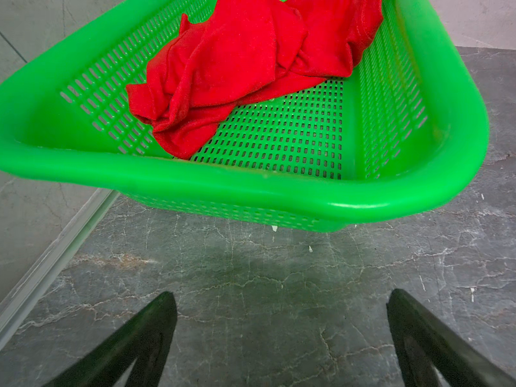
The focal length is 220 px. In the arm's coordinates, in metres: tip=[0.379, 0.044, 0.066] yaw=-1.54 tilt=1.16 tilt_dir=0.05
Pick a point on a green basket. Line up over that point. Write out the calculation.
Green basket: pixel (207, 181)
Going straight down, the gripper lands at: (285, 332)
Gap right in the image ≈ -0.025 m
Gap up in the image ≈ 0.033 m
Image right, in the arm's axes = (cos(yaw), sin(yaw)) = (cos(-1.54), sin(-1.54)) = (0.031, -1.000)
Image up, in the arm's axes = (-sin(yaw), cos(yaw)) = (1.000, 0.031)
Move = gap right * image right + gap up * image up = -0.025 * (0.031, -1.000) + 0.033 * (1.000, 0.031) = (0.032, 0.026) m
New position = tip + move = (0.379, 0.044) + (0.032, 0.026) = (0.411, 0.070) m
Length of the move = sqrt(0.032^2 + 0.026^2) = 0.041 m
Lined up already (within 0.02 m)? 0.041 >= 0.02, so no
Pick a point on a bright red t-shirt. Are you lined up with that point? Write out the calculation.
Bright red t-shirt: pixel (241, 66)
Going straight down, the gripper lands at: (285, 332)
Gap right in the image ≈ -0.037 m
Gap up in the image ≈ 0.203 m
Image right, in the arm's axes = (cos(yaw), sin(yaw)) = (cos(-1.54), sin(-1.54)) = (0.031, -1.000)
Image up, in the arm's axes = (-sin(yaw), cos(yaw)) = (1.000, 0.031)
Move = gap right * image right + gap up * image up = -0.037 * (0.031, -1.000) + 0.203 * (1.000, 0.031) = (0.202, 0.043) m
New position = tip + move = (0.379, 0.044) + (0.202, 0.043) = (0.581, 0.087) m
Length of the move = sqrt(0.202^2 + 0.043^2) = 0.207 m
Lined up (within 0.02 m)? 0.207 >= 0.02, so no
